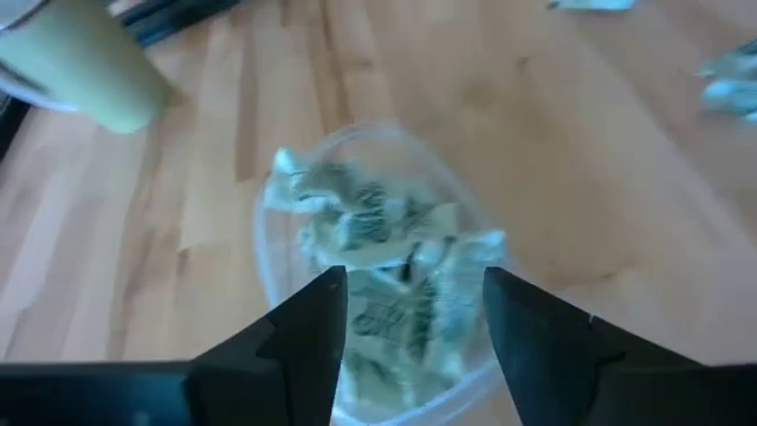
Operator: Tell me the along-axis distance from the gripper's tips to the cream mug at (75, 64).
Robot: Close to 236 millimetres.
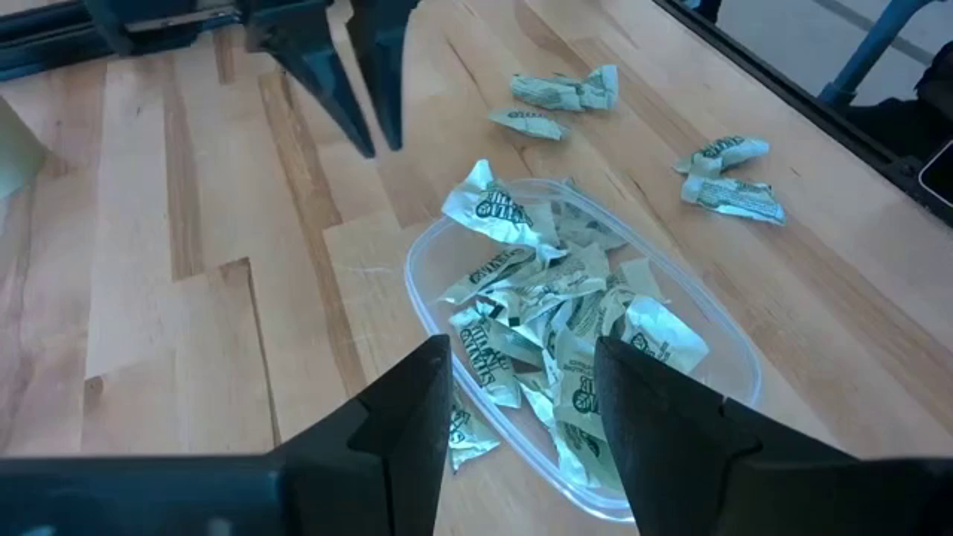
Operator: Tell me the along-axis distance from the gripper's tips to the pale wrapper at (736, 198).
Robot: Close to 169 millimetres.
